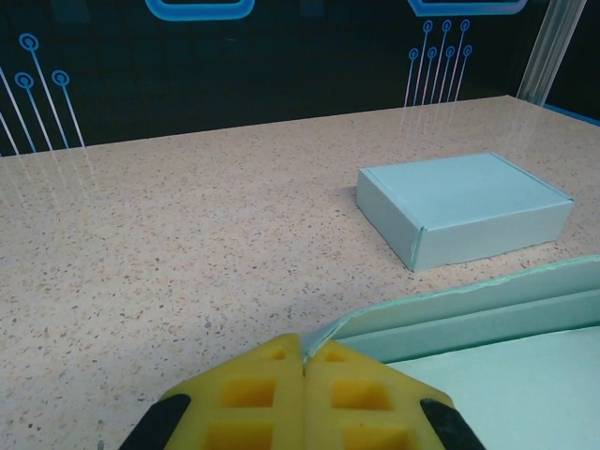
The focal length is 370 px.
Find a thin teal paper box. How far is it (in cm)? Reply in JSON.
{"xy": [472, 206], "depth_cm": 29.2}
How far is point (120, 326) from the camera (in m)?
0.240
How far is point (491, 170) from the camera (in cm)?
34.5
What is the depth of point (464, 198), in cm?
30.3
